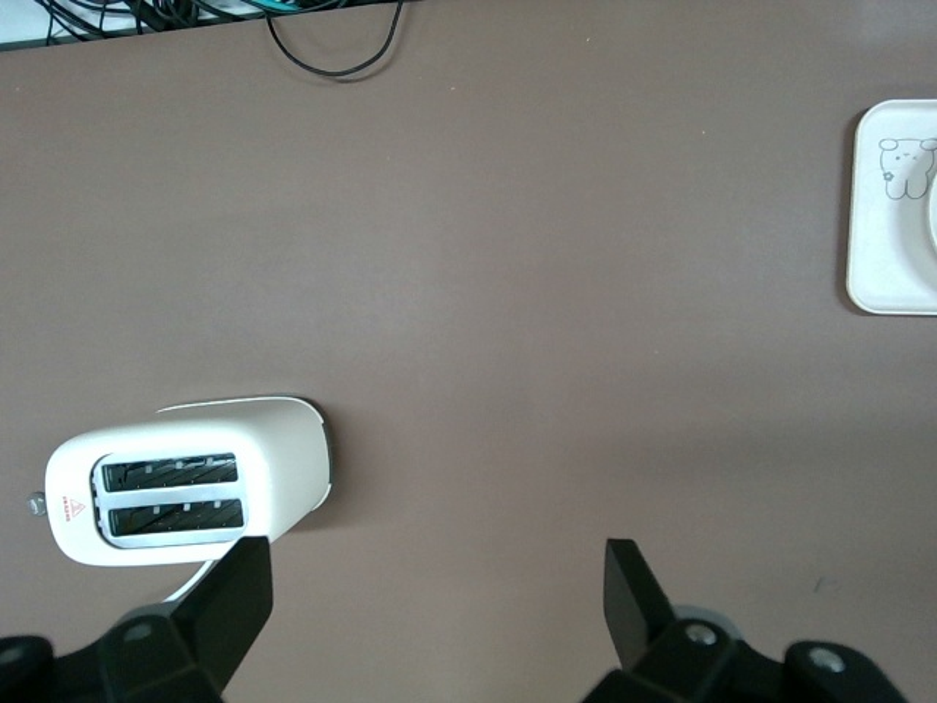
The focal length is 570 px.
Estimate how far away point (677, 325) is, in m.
0.616
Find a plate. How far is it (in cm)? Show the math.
Pixel: (893, 213)
Endpoints: (891, 101), (891, 314)
Apparent span = 314 − 101 = 213 px
Real span ≈ 22.0 cm
Depth = focal length × real span / apparent span = 570 × 22.0 / 213 = 58.9 cm
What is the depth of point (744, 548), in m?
0.622
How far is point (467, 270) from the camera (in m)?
0.630
